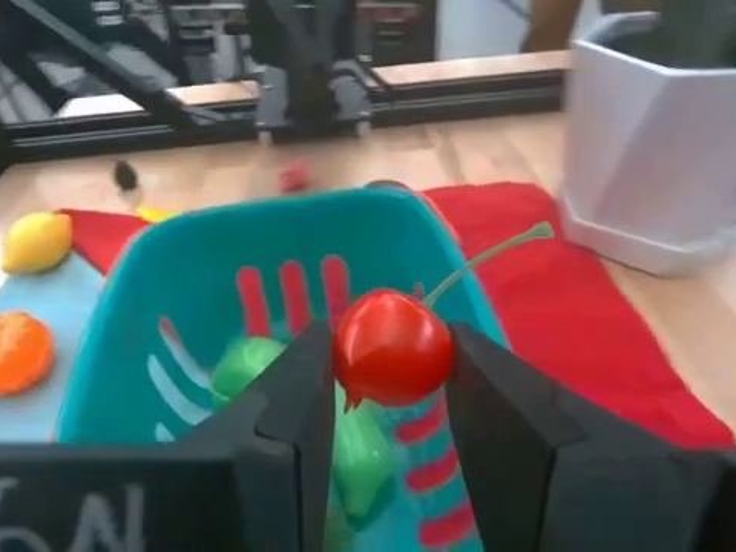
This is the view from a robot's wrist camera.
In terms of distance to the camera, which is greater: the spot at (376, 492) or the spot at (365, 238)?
The spot at (365, 238)
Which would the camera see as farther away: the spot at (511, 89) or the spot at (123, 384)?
The spot at (511, 89)
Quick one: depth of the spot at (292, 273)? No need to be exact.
31 cm
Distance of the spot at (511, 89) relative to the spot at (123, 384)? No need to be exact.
52 cm
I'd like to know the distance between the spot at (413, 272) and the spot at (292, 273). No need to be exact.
8 cm
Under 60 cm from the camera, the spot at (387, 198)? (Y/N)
Y
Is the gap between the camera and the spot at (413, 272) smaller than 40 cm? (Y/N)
Y
